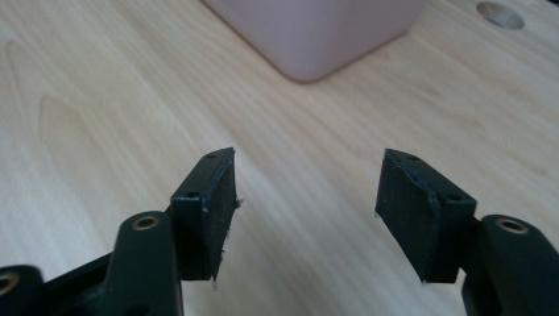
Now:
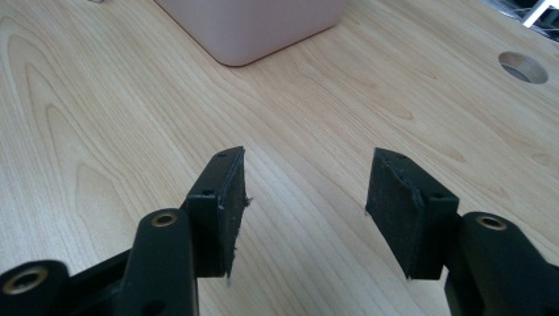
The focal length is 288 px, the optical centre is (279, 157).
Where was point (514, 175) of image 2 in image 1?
[490, 110]
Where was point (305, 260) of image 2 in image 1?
[278, 182]
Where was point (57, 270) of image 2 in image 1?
on the gripper
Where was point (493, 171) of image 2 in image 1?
[469, 106]
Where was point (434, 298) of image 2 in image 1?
hidden
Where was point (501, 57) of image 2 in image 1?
[480, 7]
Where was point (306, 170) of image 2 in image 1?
[280, 103]
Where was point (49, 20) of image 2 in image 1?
out of view
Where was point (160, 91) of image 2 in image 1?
[130, 31]
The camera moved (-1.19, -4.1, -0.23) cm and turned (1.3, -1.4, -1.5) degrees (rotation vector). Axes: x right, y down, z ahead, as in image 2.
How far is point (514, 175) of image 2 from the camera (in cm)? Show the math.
Match in image 1: (490, 110)
Lens distortion: small
Corrected for the turn = (490, 110) rotated by (-1.3, 1.4, 1.5) degrees = (501, 122)
Shift in y = 122 - 175 = -53 px
Pixels from centre = 122 - 157 = -35 px
Depth = (focal length * move down - pixels from centre * move ahead) / shift = (288 * (-4.1) - (-35) * (-0.23)) / (-53) = (-1180.8 - 8.05) / (-53) = -1188.85 / (-53) = 22.4 cm
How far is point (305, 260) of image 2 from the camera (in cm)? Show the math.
Match in image 1: (278, 182)
Lens distortion: small
Corrected for the turn = (278, 182) rotated by (-1.3, 1.4, 1.5) degrees = (284, 189)
Shift in y = 189 - 260 = -71 px
Pixels from centre = 189 - 157 = 32 px
Depth = (focal length * move down - pixels from centre * move ahead) / shift = (288 * (-4.1) - 32 * (-0.23)) / (-71) = (-1180.8 - (-7.36)) / (-71) = -1173.44 / (-71) = 16.5 cm
